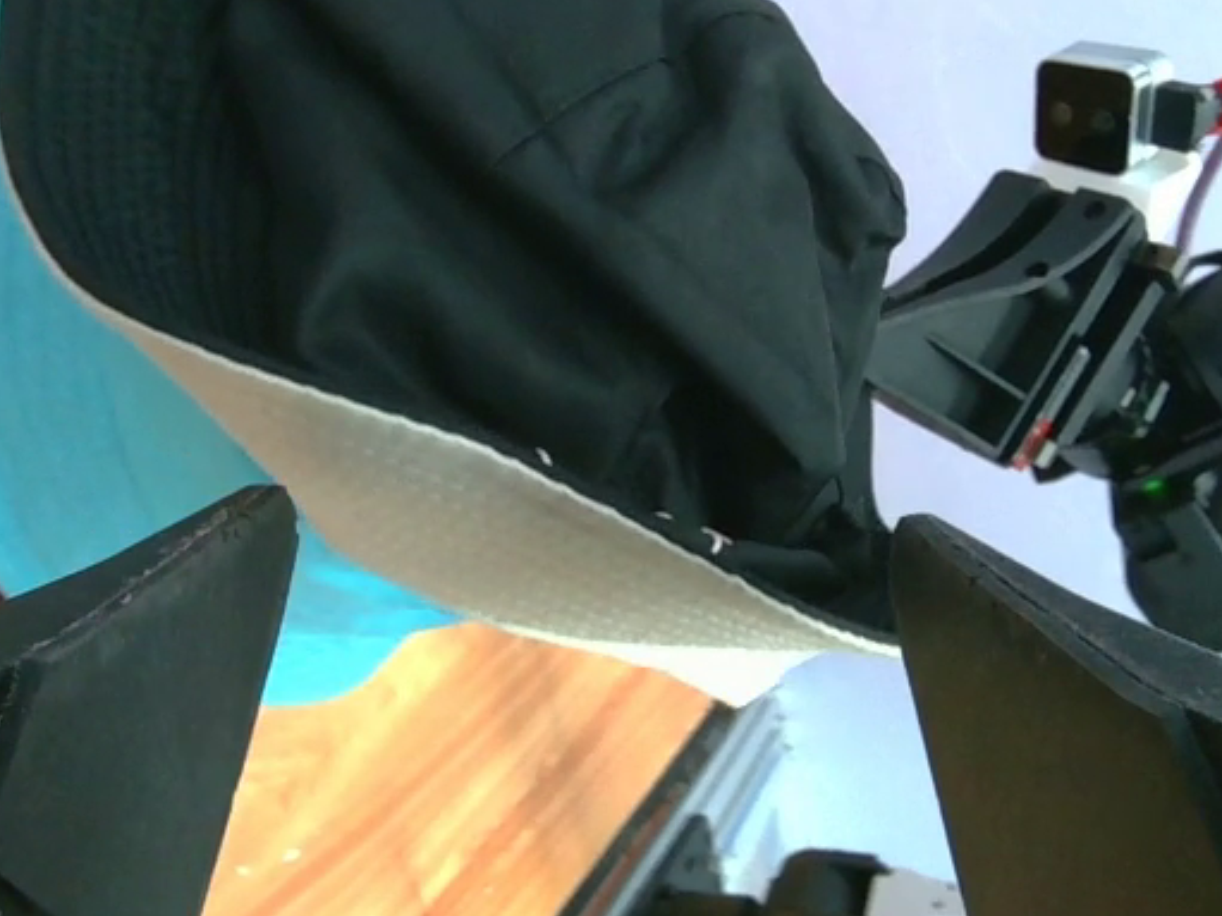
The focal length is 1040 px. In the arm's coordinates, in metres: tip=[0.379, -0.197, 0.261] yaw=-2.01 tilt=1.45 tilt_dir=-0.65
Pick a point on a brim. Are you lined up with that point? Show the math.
Brim: pixel (70, 453)
Where the gripper would land if it went straight down: (432, 545)
Error right in the picture: about 0.004 m
Error up in the picture: about 0.038 m
Picture right, in the arm's axes = (cos(yaw), sin(yaw)) = (cos(-2.01), sin(-2.01)) = (-0.425, -0.905)
Picture up, in the arm's axes = (-sin(yaw), cos(yaw)) = (0.905, -0.425)
Move = error right * picture right + error up * picture up = 0.004 * (-0.425, -0.905) + 0.038 * (0.905, -0.425) = (0.033, -0.020) m
Goal = tip + move = (0.379, -0.197) + (0.033, -0.020) = (0.412, -0.217) m
Length of the move = sqrt(0.033^2 + (-0.020)^2) = 0.039 m
Lined up (within 0.02 m)? 0.039 >= 0.02, so no
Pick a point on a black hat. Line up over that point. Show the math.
Black hat: pixel (450, 175)
Where the gripper would land if it went straight down: (432, 545)
Error right in the picture: about -0.008 m
Error up in the picture: about 0.065 m
Picture right, in the arm's axes = (cos(yaw), sin(yaw)) = (cos(-2.01), sin(-2.01)) = (-0.425, -0.905)
Picture up, in the arm's axes = (-sin(yaw), cos(yaw)) = (0.905, -0.425)
Move = error right * picture right + error up * picture up = -0.008 * (-0.425, -0.905) + 0.065 * (0.905, -0.425) = (0.062, -0.020) m
Goal = tip + move = (0.379, -0.197) + (0.062, -0.020) = (0.441, -0.217) m
Length of the move = sqrt(0.062^2 + (-0.020)^2) = 0.065 m
Lined up before the move (within 0.02 m)? 0.065 >= 0.02, so no
